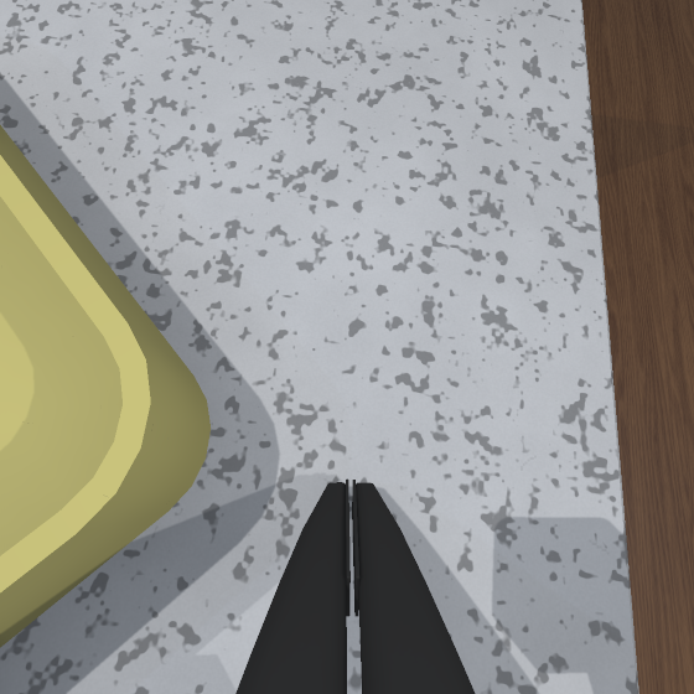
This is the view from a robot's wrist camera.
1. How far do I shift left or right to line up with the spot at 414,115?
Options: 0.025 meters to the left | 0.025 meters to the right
0.025 meters to the right
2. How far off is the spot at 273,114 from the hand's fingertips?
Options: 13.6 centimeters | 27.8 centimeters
13.6 centimeters
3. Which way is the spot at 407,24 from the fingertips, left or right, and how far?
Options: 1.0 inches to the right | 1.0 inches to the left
1.0 inches to the right
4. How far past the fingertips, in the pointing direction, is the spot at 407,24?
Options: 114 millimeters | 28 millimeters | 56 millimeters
114 millimeters
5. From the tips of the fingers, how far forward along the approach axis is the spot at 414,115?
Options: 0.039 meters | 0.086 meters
0.086 meters
